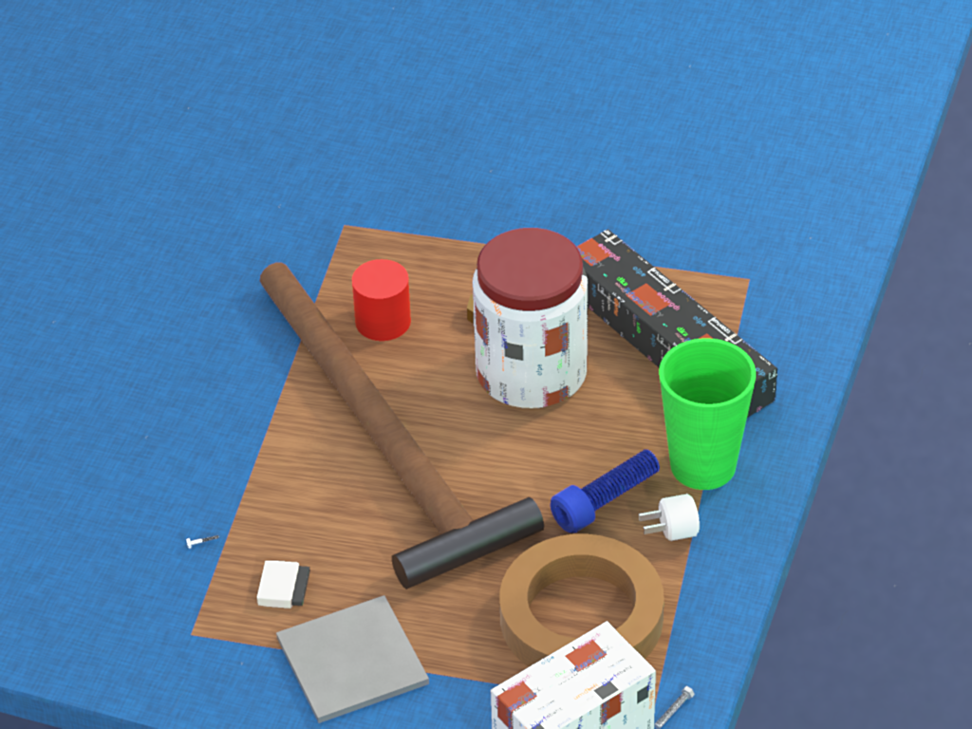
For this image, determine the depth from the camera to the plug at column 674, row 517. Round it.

about 2.0 m

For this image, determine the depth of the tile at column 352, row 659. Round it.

about 2.0 m

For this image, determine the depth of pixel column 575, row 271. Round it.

about 2.1 m

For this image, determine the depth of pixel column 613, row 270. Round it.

about 2.2 m

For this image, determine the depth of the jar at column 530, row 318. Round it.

about 2.1 m

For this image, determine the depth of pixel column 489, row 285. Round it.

about 2.1 m

